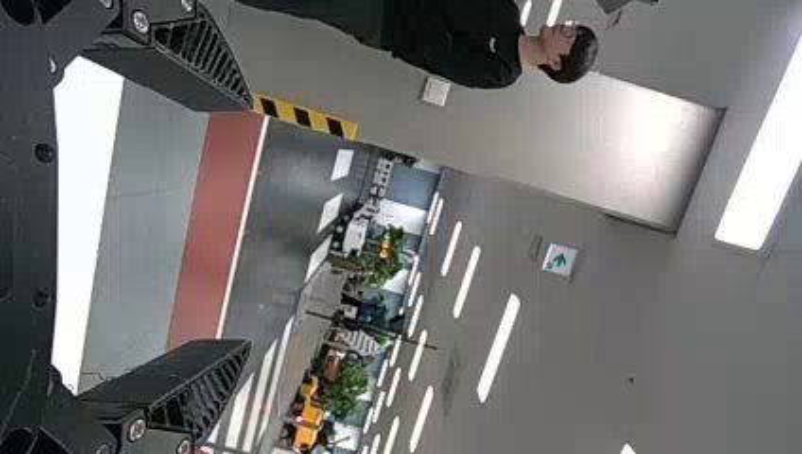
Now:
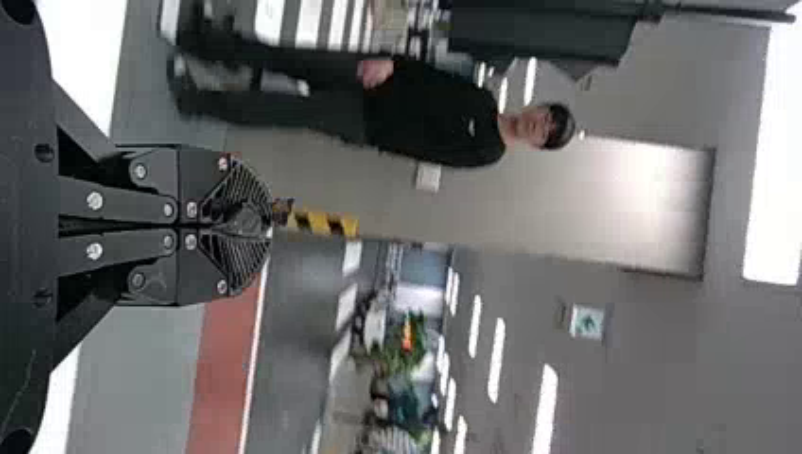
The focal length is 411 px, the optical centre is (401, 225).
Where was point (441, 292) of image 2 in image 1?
[424, 212]
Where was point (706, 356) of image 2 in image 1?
[660, 303]
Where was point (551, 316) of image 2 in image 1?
[526, 248]
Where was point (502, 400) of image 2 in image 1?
[464, 319]
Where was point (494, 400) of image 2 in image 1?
[457, 318]
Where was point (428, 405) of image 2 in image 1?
[395, 313]
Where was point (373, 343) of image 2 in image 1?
[351, 251]
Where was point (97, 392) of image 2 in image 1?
hidden
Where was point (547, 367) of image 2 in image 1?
[513, 296]
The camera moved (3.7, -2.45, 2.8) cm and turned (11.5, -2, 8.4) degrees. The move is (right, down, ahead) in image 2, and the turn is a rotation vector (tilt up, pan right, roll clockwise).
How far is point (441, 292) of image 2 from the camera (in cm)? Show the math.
Same point in image 1: (424, 212)
Lens distortion: small
Without the rotation = (424, 212) rotated by (-11.5, 2, -8.4) degrees = (443, 291)
Shift in x = 443 − 441 = 2 px, too small to triangulate
Estimated depth ≈ 1230.1 cm
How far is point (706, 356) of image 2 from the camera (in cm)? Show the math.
Same point in image 1: (660, 303)
Lens distortion: small
Without the rotation = (660, 303) rotated by (-11.5, 2, -8.4) degrees = (710, 352)
Shift in x = 710 − 706 = 4 px, too small to triangulate
Estimated depth ≈ 207.6 cm
